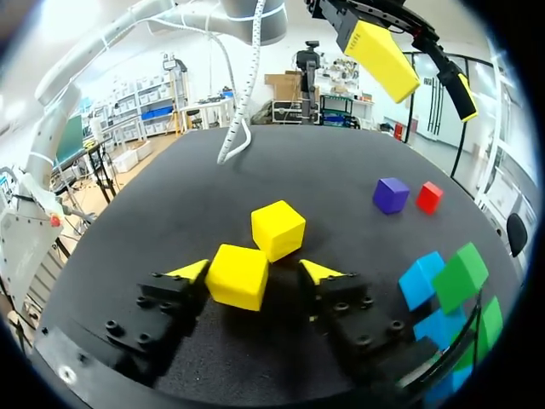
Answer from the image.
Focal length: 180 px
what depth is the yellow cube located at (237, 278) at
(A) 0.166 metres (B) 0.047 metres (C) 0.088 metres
C
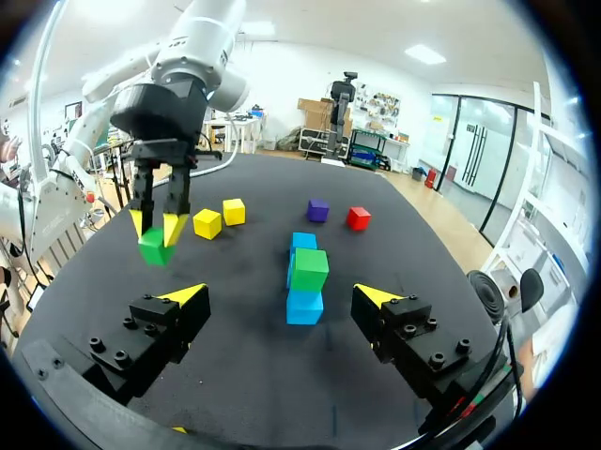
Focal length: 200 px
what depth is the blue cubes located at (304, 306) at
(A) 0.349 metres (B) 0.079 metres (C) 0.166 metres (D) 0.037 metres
C
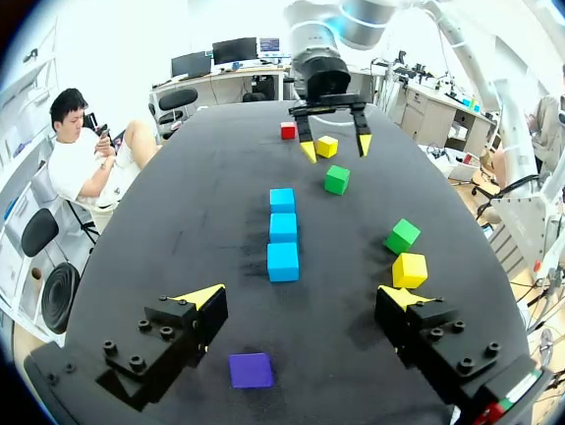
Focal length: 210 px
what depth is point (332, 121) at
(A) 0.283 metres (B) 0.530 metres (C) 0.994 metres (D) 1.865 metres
B
